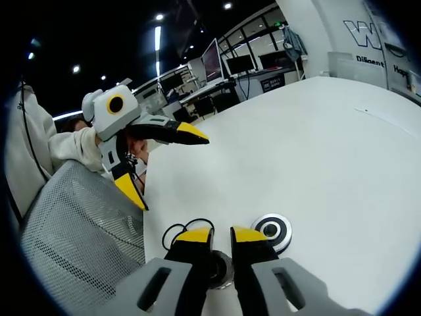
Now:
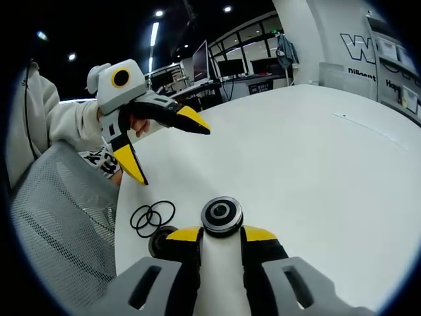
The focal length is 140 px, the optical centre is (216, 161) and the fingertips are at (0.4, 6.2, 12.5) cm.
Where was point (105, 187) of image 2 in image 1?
[127, 205]
